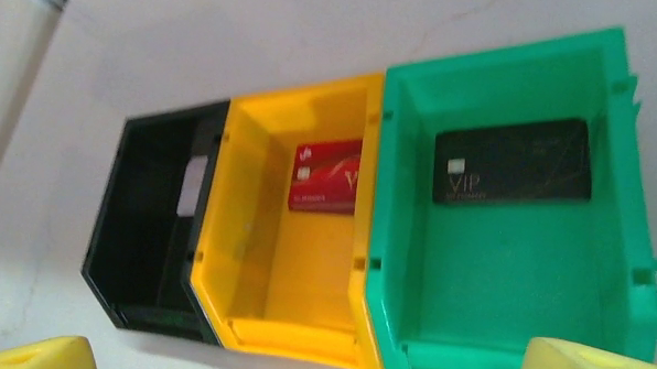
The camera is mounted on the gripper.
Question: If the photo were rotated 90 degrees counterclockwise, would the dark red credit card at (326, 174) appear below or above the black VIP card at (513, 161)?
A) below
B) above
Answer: A

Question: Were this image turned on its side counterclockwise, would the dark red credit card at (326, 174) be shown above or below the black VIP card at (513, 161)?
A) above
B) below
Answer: B

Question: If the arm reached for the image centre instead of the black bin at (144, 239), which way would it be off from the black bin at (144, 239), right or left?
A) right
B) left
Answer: A

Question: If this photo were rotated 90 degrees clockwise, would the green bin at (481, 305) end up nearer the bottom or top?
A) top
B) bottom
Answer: B

